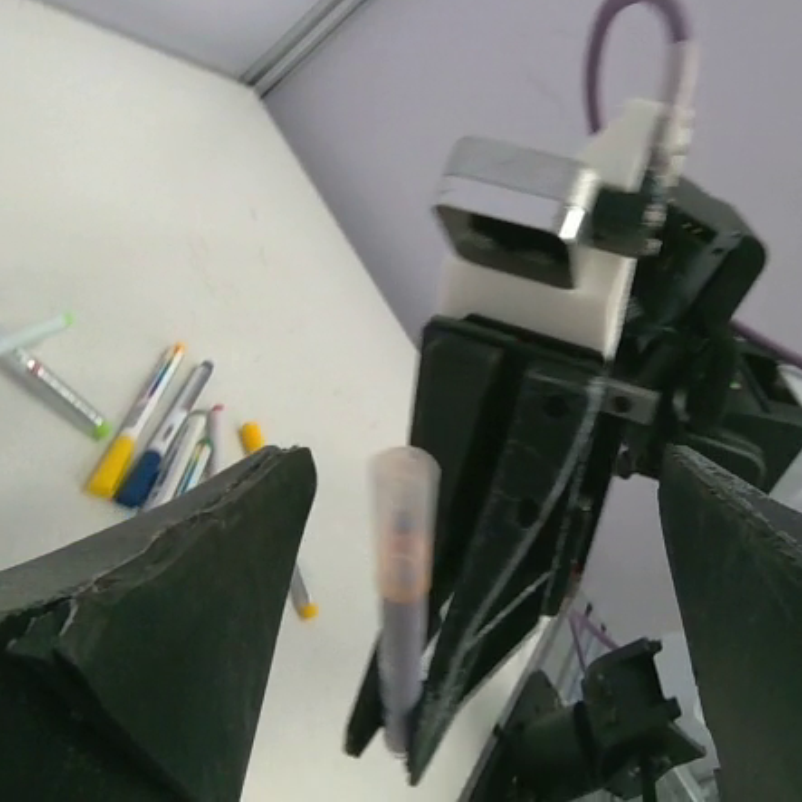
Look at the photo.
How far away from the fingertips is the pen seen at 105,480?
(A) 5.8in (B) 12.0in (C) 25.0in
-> B
